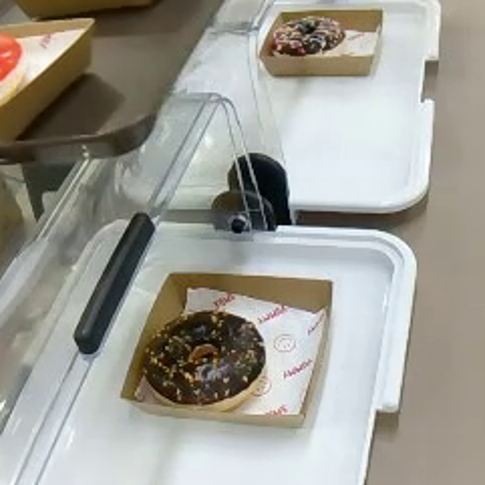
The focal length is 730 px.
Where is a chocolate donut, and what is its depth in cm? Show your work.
Location: (206, 363)
Edges: (143, 361), (264, 361)
Size in pixels = 264 - 143 = 121 px
Real size ~ 9.2 cm
Distance = focal length * real size / size in pixels = 730 * 9.2 / 121 = 55.5 cm
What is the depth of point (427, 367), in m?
0.555
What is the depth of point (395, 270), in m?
0.598
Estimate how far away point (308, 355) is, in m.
0.560
